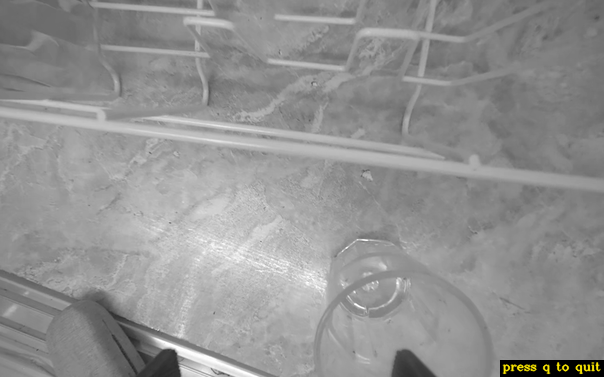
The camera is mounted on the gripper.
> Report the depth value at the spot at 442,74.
about 20.4 cm
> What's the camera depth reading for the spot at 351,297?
about 22.3 cm
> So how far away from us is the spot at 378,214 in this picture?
about 21.7 cm
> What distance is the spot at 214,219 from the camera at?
about 22.7 cm
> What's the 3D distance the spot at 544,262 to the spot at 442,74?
about 14.9 cm
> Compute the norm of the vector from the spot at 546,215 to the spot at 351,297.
about 15.0 cm
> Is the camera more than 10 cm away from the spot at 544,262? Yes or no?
yes
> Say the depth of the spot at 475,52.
about 20.1 cm
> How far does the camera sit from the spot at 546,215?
about 20.9 cm
